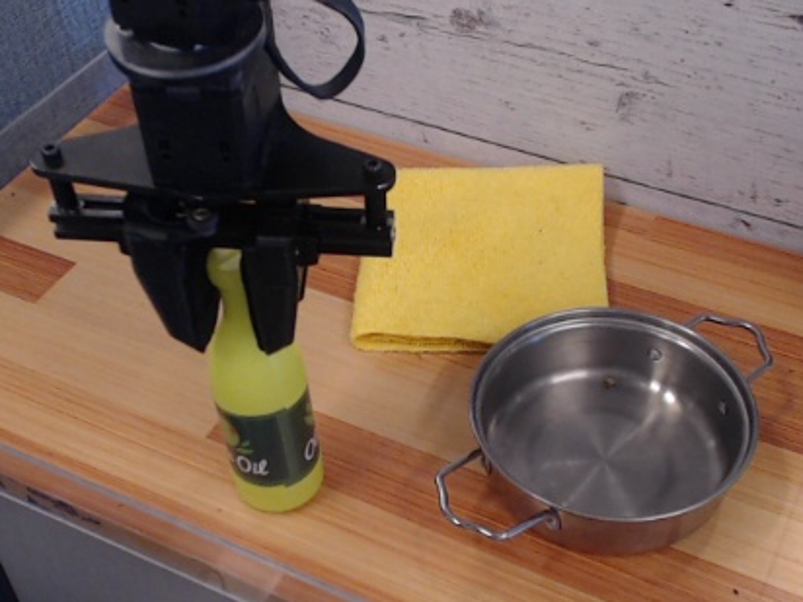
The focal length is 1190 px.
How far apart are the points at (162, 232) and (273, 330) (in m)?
0.046
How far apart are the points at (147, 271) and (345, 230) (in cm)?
6.0
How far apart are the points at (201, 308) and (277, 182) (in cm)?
6.7
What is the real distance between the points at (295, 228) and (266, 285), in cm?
2.1
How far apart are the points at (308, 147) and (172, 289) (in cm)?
5.9
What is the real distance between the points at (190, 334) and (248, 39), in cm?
10.8
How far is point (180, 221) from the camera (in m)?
0.341
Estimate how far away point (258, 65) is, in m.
0.317
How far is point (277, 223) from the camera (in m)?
0.334
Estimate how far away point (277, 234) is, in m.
0.332
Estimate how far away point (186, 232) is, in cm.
34.4
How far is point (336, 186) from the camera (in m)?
0.322
